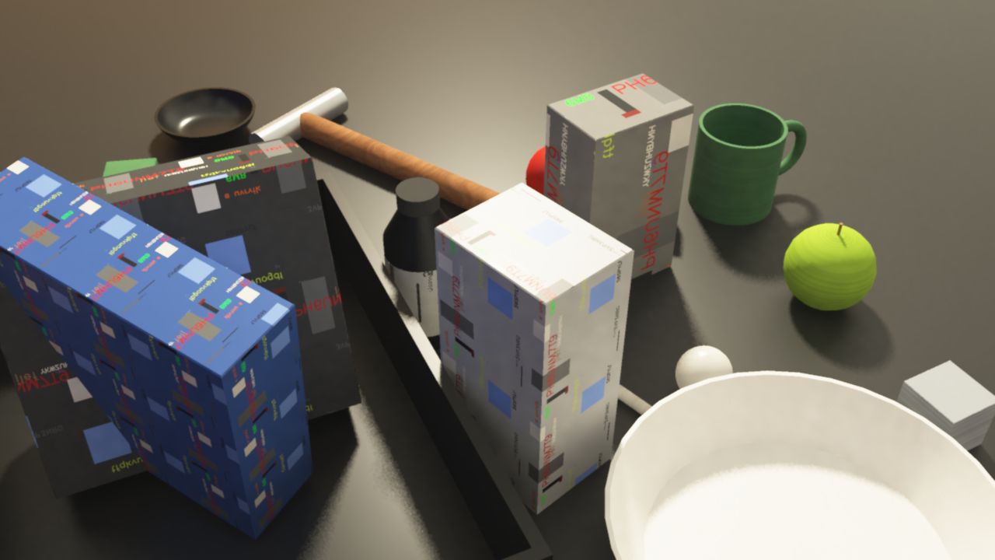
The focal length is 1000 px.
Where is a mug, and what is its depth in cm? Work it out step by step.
Location: (738, 170)
Edges: (738, 225), (756, 106)
Apparent size = √((756 - 738)² + (225 - 106)²) = 120 px
True size ≈ 10.8 cm
Distance = focal length × true size / apparent size = 1000 × 10.8 / 120 = 90.0 cm
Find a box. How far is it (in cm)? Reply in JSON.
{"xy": [163, 344], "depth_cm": 50.1}
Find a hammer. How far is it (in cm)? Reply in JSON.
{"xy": [366, 148], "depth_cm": 92.9}
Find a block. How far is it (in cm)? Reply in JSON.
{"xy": [951, 403], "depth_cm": 65.3}
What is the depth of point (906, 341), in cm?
76.2
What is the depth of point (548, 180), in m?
0.771
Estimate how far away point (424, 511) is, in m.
0.634
